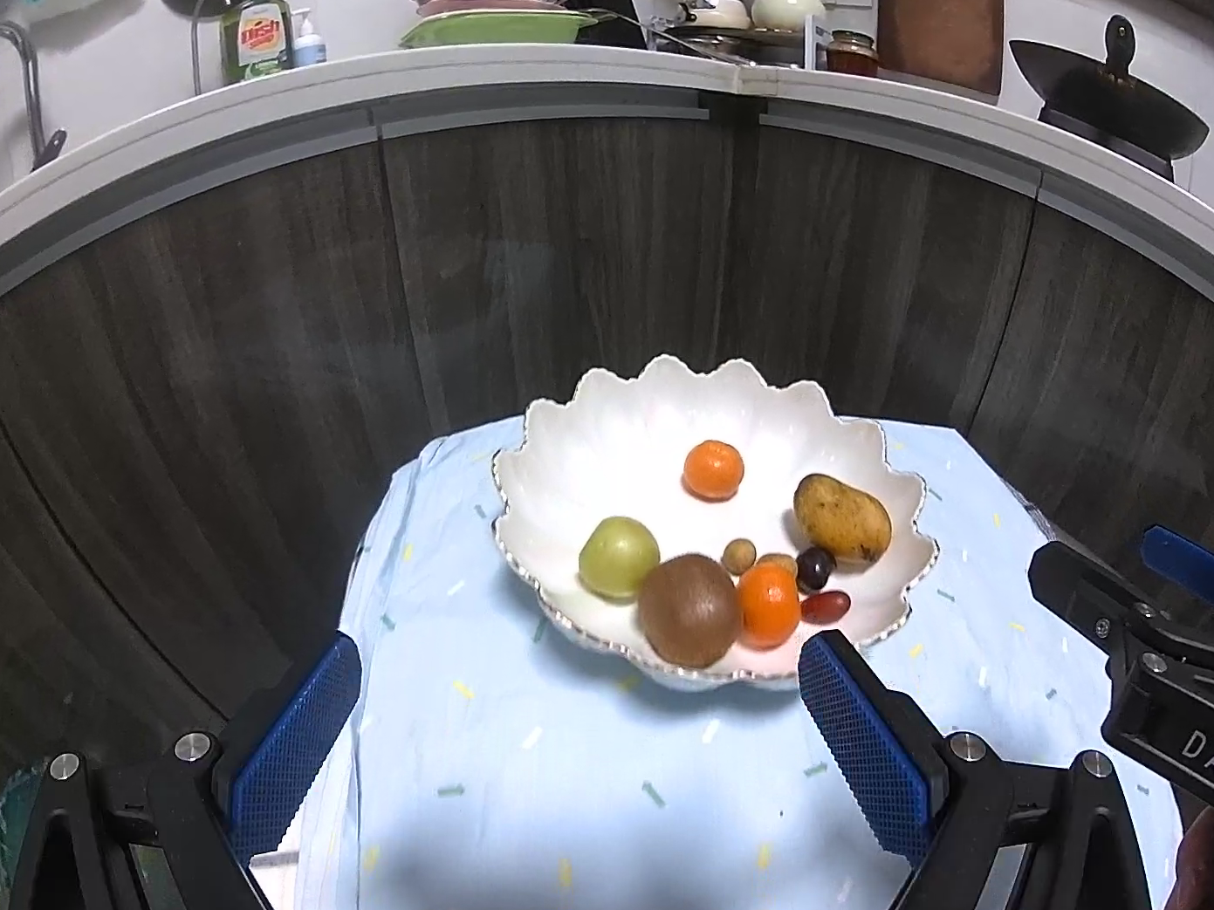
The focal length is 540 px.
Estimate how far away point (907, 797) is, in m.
0.060
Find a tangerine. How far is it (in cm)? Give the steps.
Location: (714, 468)
Opposite edges: (685, 459), (740, 481)
Span in the image = sqrt((740 - 685)^2 + (481 - 459)^2) = 59 px
True span: about 4.3 cm
Depth = focal length * true span / span in the image = 540 * 4.3 / 59 = 39.4 cm
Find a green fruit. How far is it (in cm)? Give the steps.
Location: (617, 559)
Opposite edges: (594, 591), (642, 524)
Span in the image = sqrt((642 - 594)^2 + (591 - 524)^2) = 82 px
True span: about 4.8 cm
Depth = focal length * true span / span in the image = 540 * 4.8 / 82 = 31.6 cm
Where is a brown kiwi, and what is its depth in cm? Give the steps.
Location: (689, 606)
Opposite edges: (641, 626), (737, 599)
Span in the image = sqrt((737 - 641)^2 + (626 - 599)^2) = 100 px
True span: about 5.2 cm
Depth = focal length * true span / span in the image = 540 * 5.2 / 100 = 28.1 cm
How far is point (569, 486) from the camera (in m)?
0.380
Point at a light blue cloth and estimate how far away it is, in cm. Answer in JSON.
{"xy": [534, 835], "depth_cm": 21.9}
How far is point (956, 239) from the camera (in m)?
0.396
